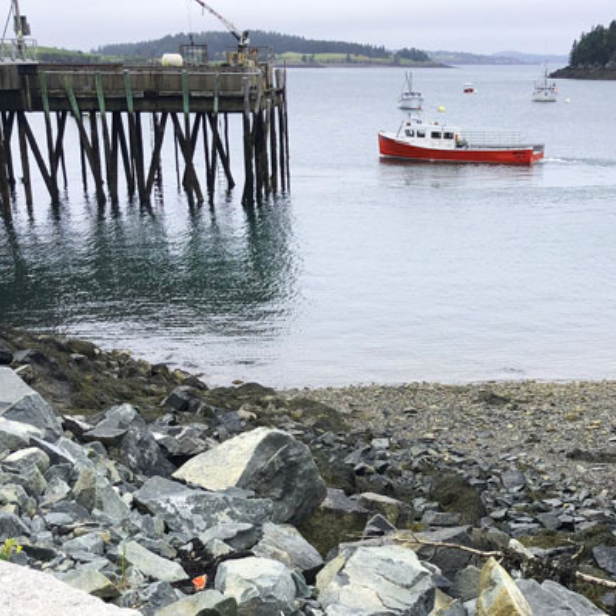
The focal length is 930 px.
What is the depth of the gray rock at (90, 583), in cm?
529.3
